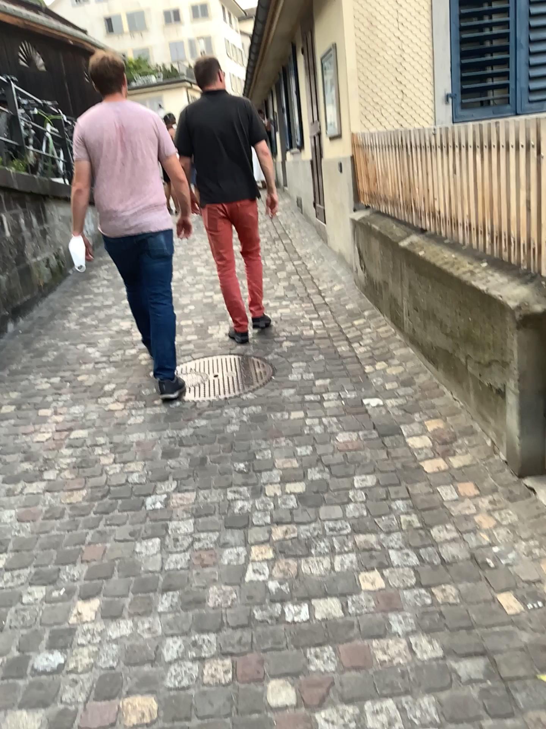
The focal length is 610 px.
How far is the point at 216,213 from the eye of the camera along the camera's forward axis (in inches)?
159

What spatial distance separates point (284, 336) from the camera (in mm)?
4312

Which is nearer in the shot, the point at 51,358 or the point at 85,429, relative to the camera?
the point at 85,429

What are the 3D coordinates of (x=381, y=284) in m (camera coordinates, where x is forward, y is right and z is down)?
(4.38, 0.77, -0.56)

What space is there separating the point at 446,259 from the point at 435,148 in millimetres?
562

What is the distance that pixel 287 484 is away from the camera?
2598 millimetres

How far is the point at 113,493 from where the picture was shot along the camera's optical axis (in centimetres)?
265

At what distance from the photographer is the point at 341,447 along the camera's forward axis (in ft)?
9.34

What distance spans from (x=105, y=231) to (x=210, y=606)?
7.10ft

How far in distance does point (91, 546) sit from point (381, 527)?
3.62ft

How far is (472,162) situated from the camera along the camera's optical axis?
2.63 meters

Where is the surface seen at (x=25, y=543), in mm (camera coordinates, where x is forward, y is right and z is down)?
(2373, -970, 708)

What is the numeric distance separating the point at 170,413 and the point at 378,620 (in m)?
1.81

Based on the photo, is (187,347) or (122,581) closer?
(122,581)

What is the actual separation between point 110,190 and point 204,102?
3.53 feet

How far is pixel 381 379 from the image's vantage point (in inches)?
138

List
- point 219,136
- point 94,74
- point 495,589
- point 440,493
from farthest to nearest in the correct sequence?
point 219,136 > point 94,74 > point 440,493 > point 495,589

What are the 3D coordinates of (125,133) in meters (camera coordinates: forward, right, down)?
(3.20, -0.79, -1.20)

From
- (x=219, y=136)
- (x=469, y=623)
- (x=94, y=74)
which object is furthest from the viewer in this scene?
(x=219, y=136)

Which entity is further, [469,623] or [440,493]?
[440,493]

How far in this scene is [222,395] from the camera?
3506 millimetres

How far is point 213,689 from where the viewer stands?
1680 mm

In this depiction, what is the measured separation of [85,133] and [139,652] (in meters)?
2.57
